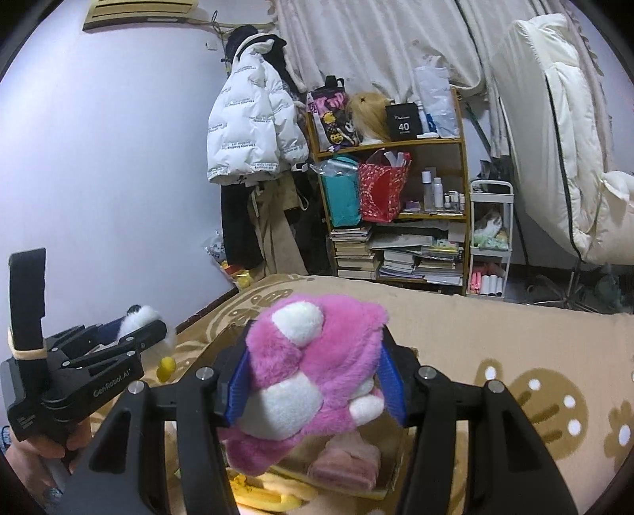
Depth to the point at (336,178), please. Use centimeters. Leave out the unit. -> 103.2
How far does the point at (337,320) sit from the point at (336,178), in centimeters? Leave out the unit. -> 101.6
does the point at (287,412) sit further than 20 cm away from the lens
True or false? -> False.
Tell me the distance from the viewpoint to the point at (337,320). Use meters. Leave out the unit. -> 0.099
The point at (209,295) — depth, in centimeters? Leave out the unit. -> 134.5
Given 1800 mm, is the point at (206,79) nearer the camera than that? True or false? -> True.
